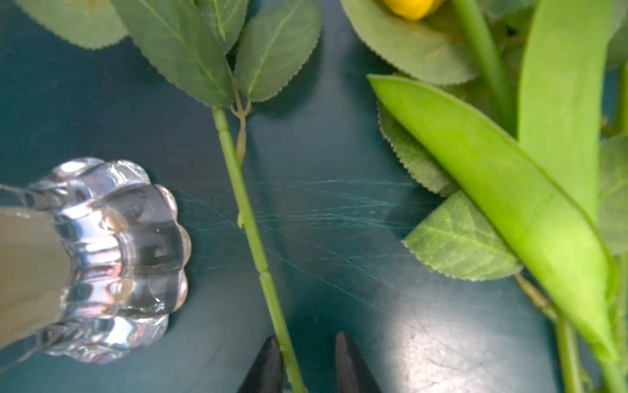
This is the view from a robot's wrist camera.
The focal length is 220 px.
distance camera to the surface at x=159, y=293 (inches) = 3.9
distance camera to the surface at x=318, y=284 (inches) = 3.9
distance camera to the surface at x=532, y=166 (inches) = 2.4
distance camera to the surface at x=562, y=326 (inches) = 3.1
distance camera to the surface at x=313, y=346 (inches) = 3.9
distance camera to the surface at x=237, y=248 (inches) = 4.1
